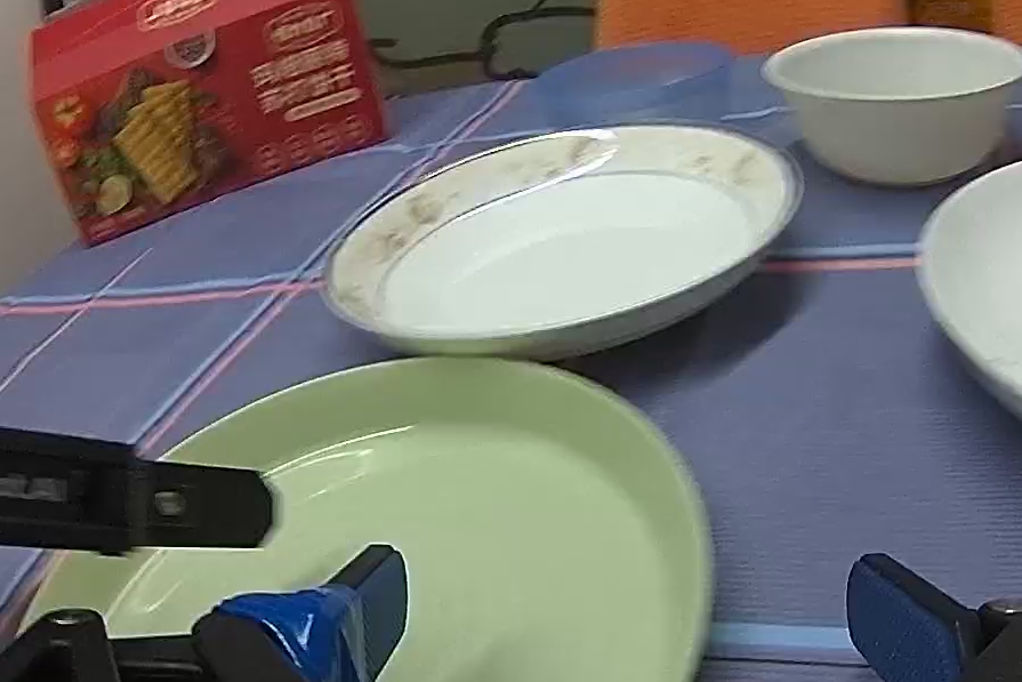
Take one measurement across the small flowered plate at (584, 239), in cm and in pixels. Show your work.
Actual size: about 17.2 cm
Edges: (332, 308), (799, 179)
Size in the image = sqrt((799 - 332)^2 + (308 - 179)^2) = 484 px
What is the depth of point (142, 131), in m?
0.47
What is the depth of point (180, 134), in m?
0.48
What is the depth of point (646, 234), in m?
0.33
